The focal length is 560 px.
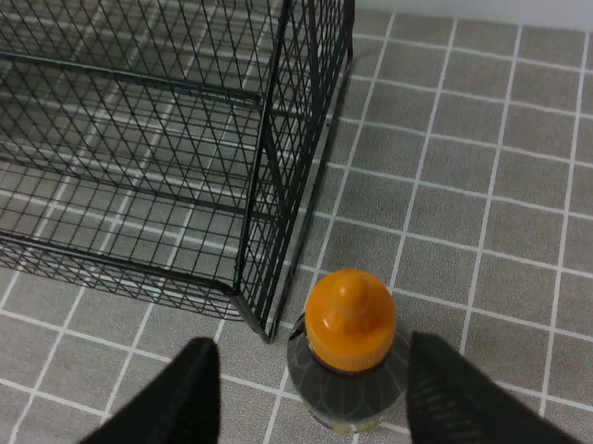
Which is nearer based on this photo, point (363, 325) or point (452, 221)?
point (363, 325)

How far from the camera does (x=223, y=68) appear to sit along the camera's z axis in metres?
0.445

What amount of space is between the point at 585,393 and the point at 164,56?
0.380 m

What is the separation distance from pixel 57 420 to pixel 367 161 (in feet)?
0.849

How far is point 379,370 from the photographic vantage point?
0.227 meters

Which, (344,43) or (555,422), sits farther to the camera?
(344,43)

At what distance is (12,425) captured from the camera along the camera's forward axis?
0.334m

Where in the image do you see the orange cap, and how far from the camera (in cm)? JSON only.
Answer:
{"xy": [349, 321], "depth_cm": 17.9}

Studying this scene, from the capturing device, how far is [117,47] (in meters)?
0.460

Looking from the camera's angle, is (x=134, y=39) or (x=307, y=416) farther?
(x=134, y=39)

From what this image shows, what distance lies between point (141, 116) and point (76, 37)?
104 millimetres

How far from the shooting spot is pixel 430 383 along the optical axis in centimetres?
9.9

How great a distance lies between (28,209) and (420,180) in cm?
27.9

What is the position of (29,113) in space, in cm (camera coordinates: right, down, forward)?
(-20.8, -8.4, 43.9)

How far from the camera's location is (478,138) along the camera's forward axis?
0.397 m

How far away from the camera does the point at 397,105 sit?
415mm

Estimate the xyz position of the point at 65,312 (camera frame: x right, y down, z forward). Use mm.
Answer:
(-150, 59, 362)

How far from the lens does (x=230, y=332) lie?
0.346 metres
